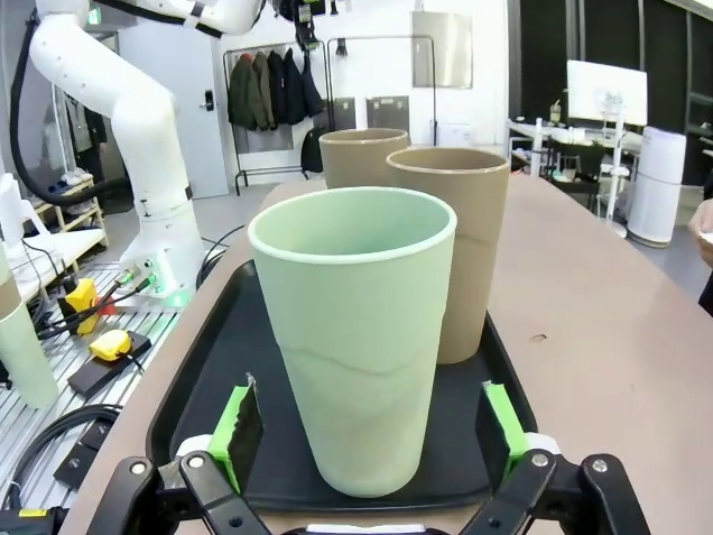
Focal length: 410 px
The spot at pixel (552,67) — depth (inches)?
I'd say 142.2in.
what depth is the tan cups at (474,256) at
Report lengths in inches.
The camera is 10.3in from the tan cups at (474,256).
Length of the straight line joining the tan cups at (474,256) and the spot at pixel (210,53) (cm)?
That's roughly 387.2cm.
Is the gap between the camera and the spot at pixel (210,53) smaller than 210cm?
No.
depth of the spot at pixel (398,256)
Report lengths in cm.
That's 13.3cm.
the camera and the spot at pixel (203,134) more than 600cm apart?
No.
